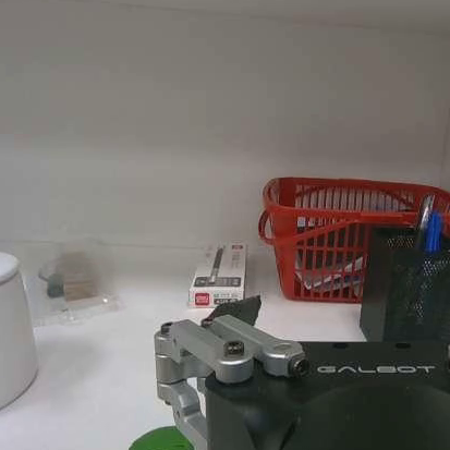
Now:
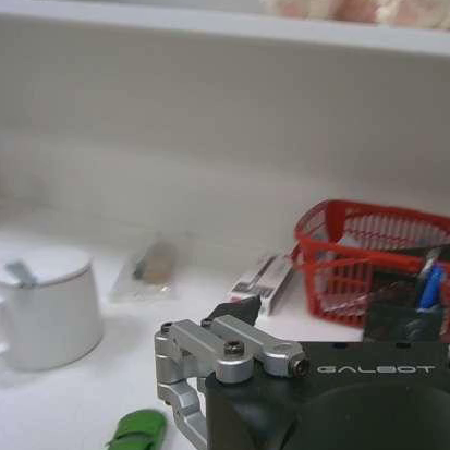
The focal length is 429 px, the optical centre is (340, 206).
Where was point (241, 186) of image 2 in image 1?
[166, 176]
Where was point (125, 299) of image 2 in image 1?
[51, 319]
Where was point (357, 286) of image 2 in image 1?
[344, 253]
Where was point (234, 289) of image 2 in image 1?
[195, 284]
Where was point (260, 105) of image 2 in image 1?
[185, 78]
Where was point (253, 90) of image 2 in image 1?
[175, 62]
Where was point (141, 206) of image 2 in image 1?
[24, 216]
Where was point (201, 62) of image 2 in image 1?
[103, 29]
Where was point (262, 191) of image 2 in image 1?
[192, 178]
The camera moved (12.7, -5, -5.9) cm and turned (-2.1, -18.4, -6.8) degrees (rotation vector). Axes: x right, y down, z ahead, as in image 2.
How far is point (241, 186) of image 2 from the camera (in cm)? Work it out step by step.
In image 1: (166, 176)
Lens distortion: small
Corrected for the turn = (166, 176) rotated by (2.1, 18.4, 6.8) degrees = (317, 152)
Shift in x = 317 - 241 = 76 px
Pixels from centre = 317 - 340 = -23 px
Depth = (focal length · move right - pixels from centre · move ahead) / shift = (429 · 12.7 - (-23) · (-5.9)) / 76 = (5448.3 - 135.7) / 76 = 5312.6 / 76 = 69.9 cm
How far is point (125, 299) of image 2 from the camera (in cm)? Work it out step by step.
In image 1: (51, 319)
Lens distortion: too large to triangulate
Estimated depth ≈ 54.0 cm
